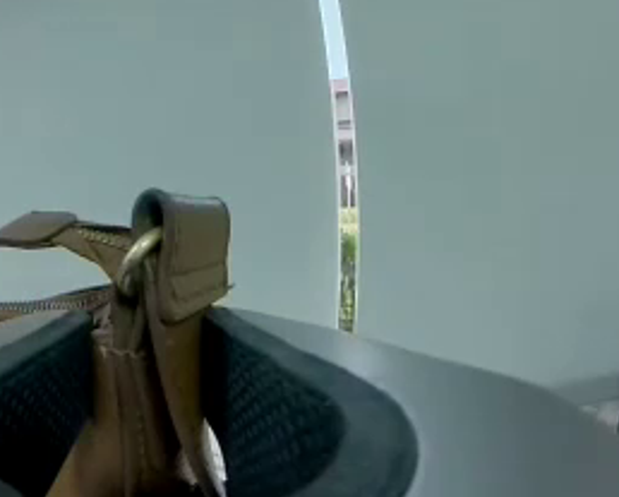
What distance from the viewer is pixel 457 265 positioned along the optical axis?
701 millimetres

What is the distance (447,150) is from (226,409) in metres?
0.672

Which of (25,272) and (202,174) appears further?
(25,272)

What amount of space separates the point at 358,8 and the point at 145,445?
0.786 metres

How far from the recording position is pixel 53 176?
790mm

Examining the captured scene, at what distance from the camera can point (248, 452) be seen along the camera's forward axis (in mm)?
99

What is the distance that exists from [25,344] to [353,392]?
73 millimetres

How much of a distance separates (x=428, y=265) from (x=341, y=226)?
0.554ft

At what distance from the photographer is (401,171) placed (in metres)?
0.694

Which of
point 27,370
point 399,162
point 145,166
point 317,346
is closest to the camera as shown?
point 27,370

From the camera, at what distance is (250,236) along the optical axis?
0.757 meters

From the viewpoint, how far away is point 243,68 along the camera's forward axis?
0.708 m

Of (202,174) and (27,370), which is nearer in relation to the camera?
(27,370)

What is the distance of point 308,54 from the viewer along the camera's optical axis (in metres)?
0.692

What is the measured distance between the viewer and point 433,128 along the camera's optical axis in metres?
0.677

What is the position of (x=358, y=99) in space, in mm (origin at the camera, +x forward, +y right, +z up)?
(687, 107, 274)

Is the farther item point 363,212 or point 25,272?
point 25,272

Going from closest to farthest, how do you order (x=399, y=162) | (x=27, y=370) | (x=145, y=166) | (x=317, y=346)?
(x=27, y=370), (x=317, y=346), (x=399, y=162), (x=145, y=166)

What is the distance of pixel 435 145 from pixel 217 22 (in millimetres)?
530

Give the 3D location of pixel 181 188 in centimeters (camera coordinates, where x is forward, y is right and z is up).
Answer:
(75.7, -27.3, 12.3)

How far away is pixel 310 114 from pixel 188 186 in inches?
11.96

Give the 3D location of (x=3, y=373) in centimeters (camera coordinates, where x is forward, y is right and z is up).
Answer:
(5.9, -5.8, -3.1)

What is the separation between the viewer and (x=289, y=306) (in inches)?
30.34
